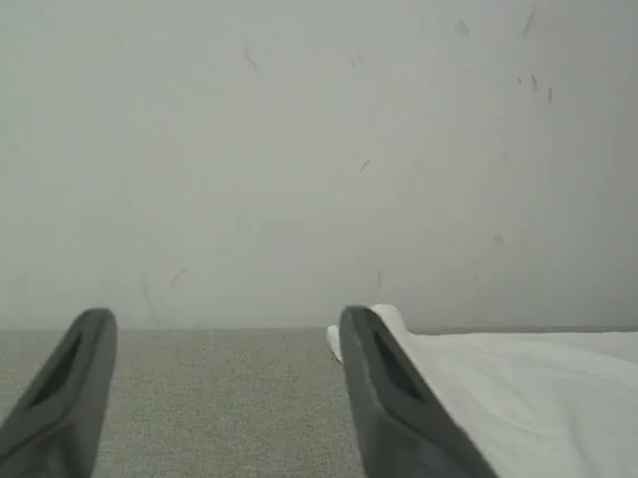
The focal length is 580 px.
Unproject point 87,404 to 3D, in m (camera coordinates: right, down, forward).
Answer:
(-0.034, 0.024, 0.083)

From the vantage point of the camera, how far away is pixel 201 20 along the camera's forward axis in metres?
0.542

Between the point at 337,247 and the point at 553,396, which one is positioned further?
the point at 337,247

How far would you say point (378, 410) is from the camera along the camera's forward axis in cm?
8.3

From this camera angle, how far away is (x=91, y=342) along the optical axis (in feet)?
0.297

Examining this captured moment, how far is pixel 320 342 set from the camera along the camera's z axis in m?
0.492

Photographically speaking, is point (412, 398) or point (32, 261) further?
point (32, 261)

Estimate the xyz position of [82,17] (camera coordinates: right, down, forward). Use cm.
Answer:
(-22.2, -20.9, 52.7)

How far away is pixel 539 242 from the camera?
2.199 ft

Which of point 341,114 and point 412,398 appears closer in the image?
point 412,398

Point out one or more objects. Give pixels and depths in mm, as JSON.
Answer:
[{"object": "garment", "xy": [617, 444], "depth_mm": 366}]

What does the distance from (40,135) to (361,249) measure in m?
0.356

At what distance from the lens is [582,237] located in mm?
674

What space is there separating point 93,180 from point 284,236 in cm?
21.0

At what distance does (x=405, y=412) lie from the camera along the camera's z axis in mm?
82

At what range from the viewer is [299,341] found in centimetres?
48.9

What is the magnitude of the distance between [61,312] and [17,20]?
312 millimetres

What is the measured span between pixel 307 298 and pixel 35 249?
0.996 feet
